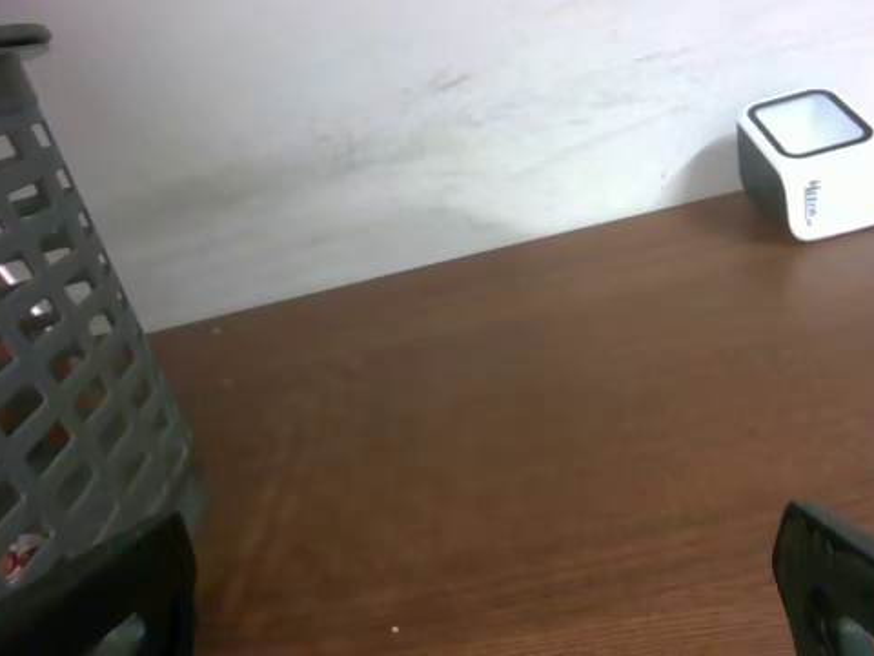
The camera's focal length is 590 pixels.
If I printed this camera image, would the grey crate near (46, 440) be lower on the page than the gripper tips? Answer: No
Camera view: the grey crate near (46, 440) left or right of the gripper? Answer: Left
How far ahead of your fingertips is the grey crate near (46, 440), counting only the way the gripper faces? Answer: 0.154 meters
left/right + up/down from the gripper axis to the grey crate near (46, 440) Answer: 0.208 meters to the left and 0.097 meters down
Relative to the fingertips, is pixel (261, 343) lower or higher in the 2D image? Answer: Higher
